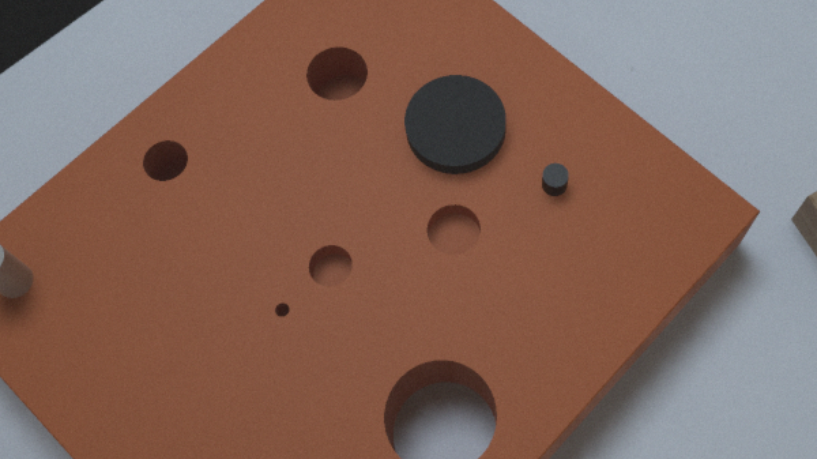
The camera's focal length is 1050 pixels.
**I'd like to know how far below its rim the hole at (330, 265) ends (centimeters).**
0.9 centimetres

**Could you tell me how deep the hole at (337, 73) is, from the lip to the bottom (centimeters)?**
2.1 centimetres

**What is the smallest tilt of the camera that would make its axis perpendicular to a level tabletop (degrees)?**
21 degrees

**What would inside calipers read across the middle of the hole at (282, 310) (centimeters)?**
0.5 centimetres

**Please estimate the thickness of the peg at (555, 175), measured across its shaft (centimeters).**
0.9 centimetres

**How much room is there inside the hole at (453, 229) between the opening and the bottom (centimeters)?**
0.8 centimetres

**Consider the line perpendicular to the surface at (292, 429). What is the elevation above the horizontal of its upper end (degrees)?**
90 degrees

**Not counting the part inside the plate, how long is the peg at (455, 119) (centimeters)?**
0.7 centimetres

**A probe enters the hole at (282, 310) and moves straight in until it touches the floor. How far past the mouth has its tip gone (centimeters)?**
0.7 centimetres

